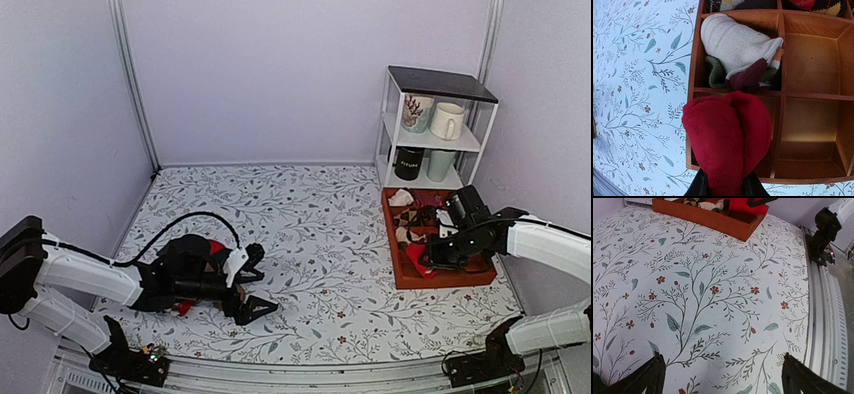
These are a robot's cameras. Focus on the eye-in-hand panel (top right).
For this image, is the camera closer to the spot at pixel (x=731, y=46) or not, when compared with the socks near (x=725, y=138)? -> No
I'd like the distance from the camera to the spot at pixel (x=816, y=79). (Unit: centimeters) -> 14.1
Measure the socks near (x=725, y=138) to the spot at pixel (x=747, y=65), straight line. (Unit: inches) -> 2.7
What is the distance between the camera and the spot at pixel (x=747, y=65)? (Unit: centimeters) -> 11.3
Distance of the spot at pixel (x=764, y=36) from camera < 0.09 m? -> No
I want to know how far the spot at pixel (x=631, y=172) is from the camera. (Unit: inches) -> 9.1
